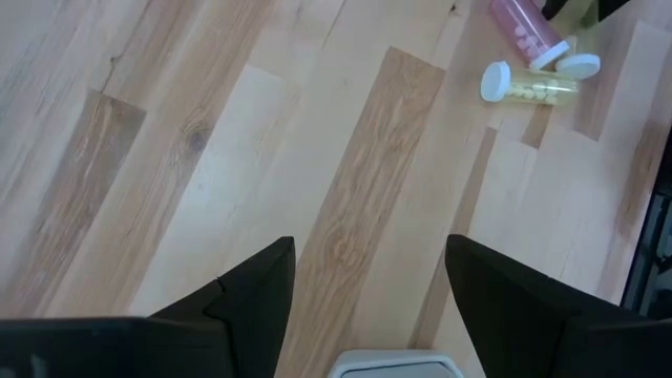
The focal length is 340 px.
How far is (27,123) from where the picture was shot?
0.22 m

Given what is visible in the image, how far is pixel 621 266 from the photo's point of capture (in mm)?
253

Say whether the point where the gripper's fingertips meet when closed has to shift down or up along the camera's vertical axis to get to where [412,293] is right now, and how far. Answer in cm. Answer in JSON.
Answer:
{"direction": "down", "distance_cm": 5.1}

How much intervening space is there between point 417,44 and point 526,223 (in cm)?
15.4

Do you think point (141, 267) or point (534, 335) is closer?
point (534, 335)

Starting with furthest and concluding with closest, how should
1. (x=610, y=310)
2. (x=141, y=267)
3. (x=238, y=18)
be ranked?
(x=238, y=18) > (x=141, y=267) > (x=610, y=310)

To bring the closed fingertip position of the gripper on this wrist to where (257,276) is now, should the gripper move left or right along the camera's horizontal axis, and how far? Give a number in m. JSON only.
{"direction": "left", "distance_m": 0.028}

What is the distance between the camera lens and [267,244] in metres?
0.23

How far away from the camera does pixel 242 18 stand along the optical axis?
0.24 m

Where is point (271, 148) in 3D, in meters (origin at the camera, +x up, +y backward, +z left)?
(0.030, -0.232, 0.046)

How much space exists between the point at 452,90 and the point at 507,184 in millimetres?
80

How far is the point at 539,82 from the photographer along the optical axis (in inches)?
9.96

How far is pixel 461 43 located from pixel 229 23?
0.17 metres

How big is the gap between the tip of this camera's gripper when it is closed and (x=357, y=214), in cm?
12.6

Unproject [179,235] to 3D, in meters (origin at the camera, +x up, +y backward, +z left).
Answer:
(-0.028, -0.221, 0.105)

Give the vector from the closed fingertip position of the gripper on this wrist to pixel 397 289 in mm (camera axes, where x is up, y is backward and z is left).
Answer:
(-48, -124, -30)

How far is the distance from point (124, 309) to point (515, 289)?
0.757 ft

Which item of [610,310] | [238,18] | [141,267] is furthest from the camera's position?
[238,18]

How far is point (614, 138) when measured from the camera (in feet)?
0.86

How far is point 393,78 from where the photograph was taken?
0.808ft

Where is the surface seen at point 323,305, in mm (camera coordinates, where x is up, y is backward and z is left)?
(-75, -228, 10)

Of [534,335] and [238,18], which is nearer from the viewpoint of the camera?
[534,335]

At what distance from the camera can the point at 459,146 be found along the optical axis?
24.7 cm

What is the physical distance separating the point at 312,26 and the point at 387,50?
57 mm

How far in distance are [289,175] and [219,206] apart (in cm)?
5.0

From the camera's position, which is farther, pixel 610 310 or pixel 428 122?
pixel 428 122

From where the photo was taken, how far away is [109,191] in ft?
0.72
